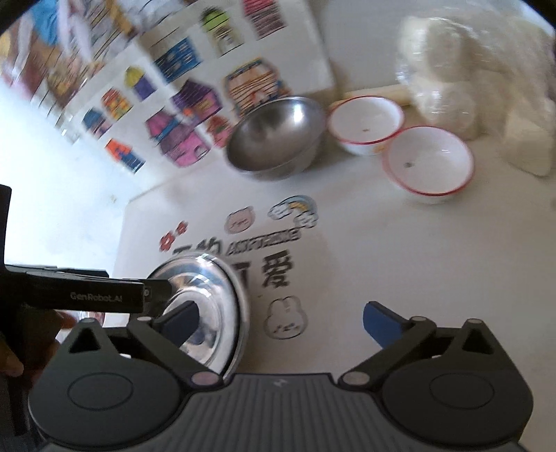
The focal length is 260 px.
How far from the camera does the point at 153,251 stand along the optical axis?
1.222 ft

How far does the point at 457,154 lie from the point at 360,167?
0.116 m

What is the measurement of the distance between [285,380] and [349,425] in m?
0.020

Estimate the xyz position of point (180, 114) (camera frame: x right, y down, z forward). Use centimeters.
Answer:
(-14.6, -17.9, 32.4)

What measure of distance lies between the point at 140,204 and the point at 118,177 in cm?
7.1

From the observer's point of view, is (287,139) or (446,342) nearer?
(446,342)

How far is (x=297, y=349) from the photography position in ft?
0.734

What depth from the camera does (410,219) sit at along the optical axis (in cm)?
23.2

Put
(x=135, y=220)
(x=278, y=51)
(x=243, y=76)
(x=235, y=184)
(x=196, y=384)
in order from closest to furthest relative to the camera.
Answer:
(x=196, y=384), (x=278, y=51), (x=243, y=76), (x=235, y=184), (x=135, y=220)

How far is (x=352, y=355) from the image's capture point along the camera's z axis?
20.2 centimetres

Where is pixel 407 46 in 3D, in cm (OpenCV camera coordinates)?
(12.9, -19.5, 18.4)

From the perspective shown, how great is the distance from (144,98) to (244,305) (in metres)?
0.309

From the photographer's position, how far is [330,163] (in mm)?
303

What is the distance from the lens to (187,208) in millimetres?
380

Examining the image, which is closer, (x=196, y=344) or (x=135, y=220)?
(x=196, y=344)

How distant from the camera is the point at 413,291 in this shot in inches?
8.00

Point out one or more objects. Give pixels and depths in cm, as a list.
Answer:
- deeper steel bowl [275, 136]: 31.4 cm

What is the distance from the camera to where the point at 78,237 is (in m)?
0.584
